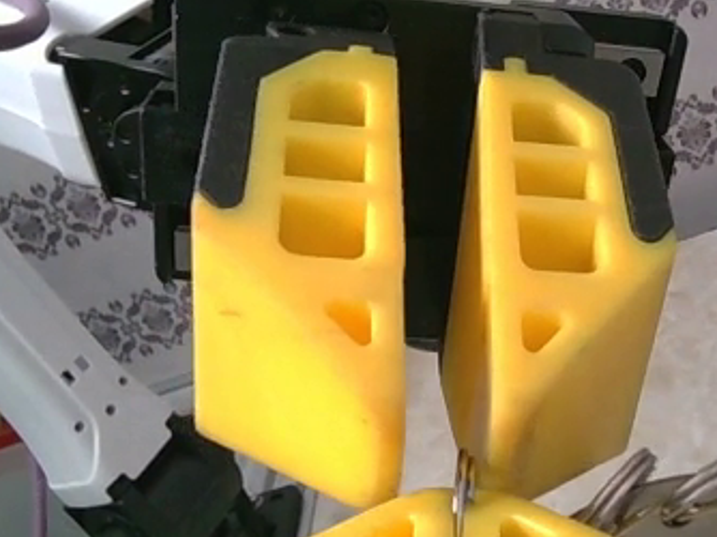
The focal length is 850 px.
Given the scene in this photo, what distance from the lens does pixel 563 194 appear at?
0.377 feet

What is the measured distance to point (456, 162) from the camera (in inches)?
6.10

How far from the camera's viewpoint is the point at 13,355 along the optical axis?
0.450 m

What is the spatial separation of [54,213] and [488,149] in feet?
2.468

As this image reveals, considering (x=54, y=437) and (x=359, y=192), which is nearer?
(x=359, y=192)

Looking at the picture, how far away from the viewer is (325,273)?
9.8 centimetres

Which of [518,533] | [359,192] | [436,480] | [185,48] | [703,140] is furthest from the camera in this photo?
[703,140]

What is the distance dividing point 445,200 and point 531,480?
0.239 feet

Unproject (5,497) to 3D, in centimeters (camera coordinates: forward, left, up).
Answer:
(83.7, 32.4, -21.0)

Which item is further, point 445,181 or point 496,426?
point 445,181

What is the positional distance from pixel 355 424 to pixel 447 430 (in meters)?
0.551

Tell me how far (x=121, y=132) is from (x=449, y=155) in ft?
0.472

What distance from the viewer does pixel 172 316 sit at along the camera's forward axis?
851mm

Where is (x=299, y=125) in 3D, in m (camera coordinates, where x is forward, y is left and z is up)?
(0.115, 0.008, 0.019)

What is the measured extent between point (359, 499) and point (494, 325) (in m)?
0.024

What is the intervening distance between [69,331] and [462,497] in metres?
0.421

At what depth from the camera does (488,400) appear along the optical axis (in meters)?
0.092

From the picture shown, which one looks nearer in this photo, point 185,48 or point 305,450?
point 305,450

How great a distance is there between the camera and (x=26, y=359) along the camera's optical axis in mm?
454

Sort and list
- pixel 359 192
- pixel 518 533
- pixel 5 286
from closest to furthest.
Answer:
pixel 518 533 < pixel 359 192 < pixel 5 286

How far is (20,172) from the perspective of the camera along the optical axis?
78.8 cm

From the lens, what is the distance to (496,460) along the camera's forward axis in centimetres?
9.1

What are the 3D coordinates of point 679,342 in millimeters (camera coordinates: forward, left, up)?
(602, -236, -55)
